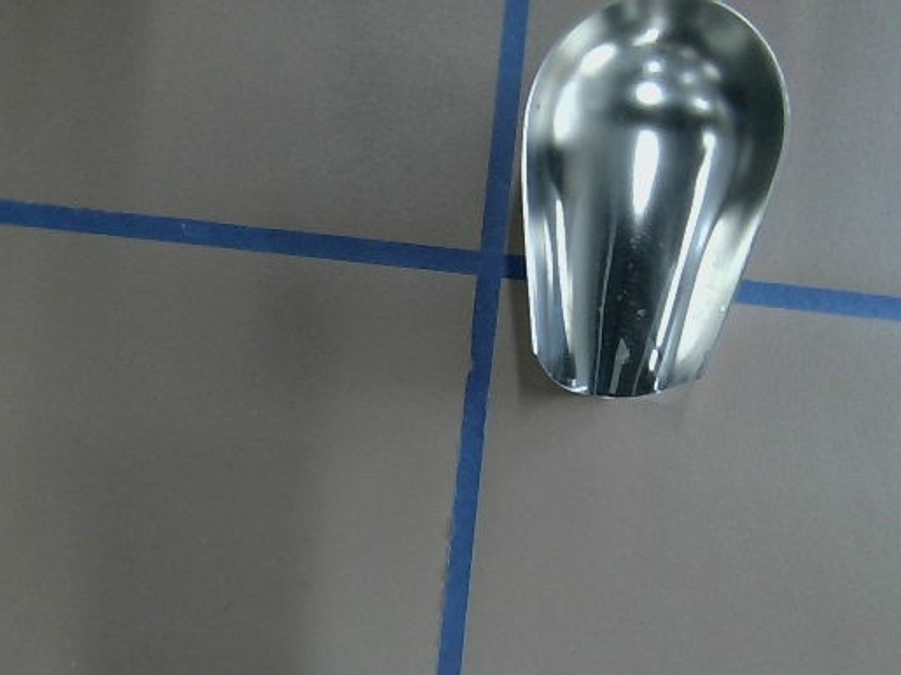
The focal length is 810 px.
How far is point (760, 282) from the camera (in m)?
0.34
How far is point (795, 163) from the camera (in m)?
0.34
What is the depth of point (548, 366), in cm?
32.0
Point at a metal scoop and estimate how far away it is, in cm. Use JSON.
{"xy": [658, 105], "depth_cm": 29.4}
